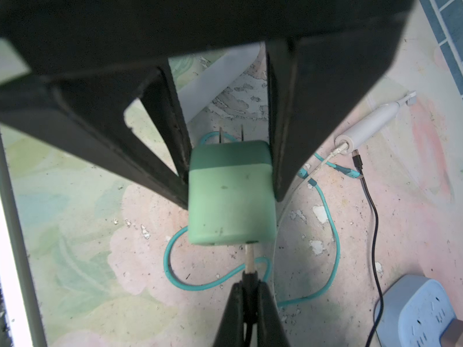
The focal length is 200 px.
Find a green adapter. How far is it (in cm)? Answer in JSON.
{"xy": [232, 201], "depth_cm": 8.3}
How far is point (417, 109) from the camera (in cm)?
34.8
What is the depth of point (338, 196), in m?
0.24
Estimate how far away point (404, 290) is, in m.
0.22
